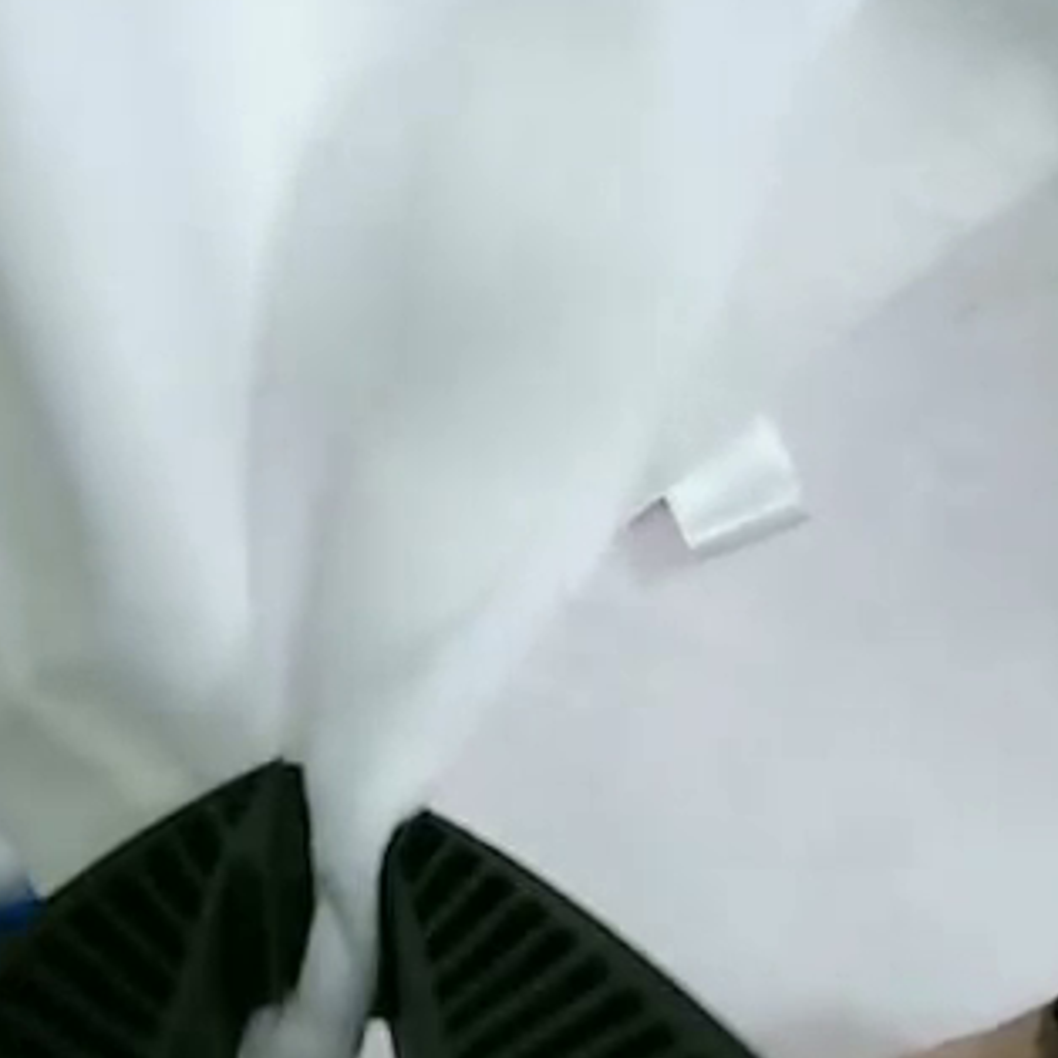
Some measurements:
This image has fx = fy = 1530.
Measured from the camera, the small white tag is 16.6 cm away.
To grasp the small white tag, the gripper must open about 1.4 cm.
